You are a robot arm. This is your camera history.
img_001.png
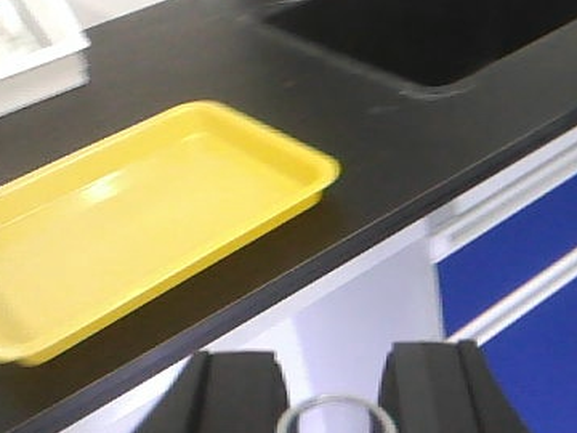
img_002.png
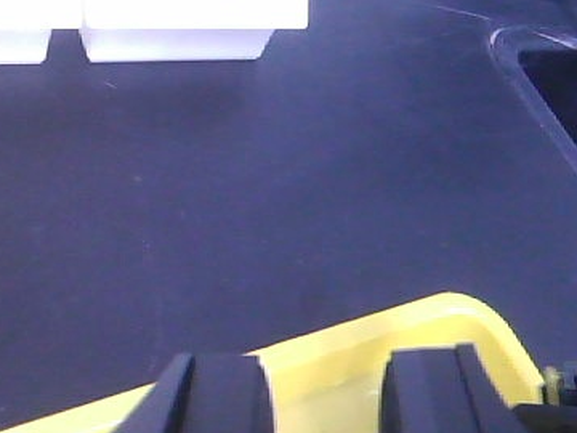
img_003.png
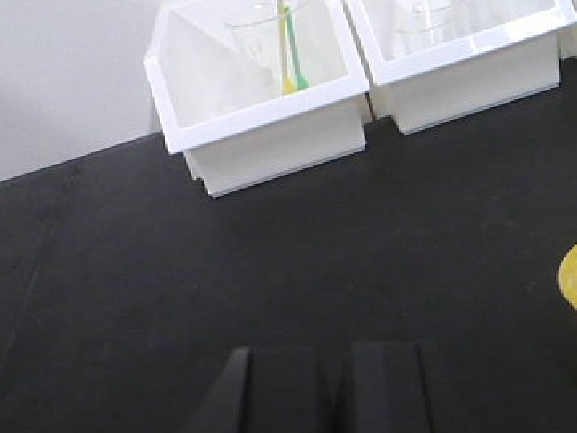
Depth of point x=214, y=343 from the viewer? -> 45.2 centimetres
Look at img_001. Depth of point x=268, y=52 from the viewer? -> 104.9 centimetres
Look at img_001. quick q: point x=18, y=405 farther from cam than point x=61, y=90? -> Nope
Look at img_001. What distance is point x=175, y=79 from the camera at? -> 102.8 centimetres
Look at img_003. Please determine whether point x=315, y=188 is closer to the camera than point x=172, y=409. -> Nope
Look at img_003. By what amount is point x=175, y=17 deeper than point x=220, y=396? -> 64.4 centimetres
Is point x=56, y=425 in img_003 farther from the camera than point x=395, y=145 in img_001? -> Nope
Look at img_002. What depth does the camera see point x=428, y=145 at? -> 60.8 centimetres
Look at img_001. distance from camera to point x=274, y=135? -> 78.6 centimetres
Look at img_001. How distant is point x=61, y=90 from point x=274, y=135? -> 39.8 centimetres
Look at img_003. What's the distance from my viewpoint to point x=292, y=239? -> 52.9 centimetres
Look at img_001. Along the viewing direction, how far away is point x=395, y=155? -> 77.8 centimetres
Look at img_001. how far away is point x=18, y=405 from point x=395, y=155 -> 40.8 centimetres
